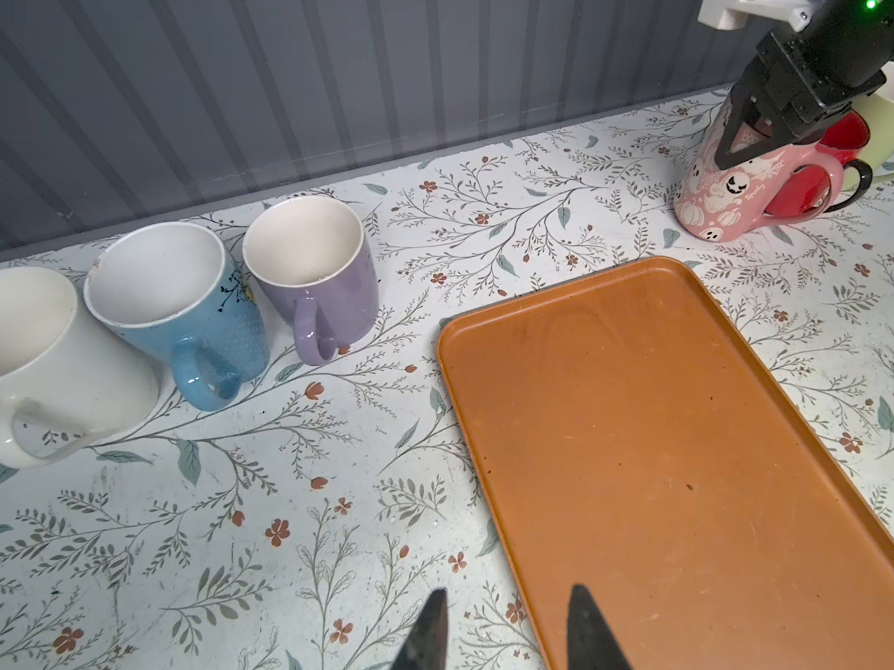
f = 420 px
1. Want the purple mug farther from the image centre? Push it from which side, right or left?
Right.
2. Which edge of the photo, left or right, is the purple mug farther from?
Right.
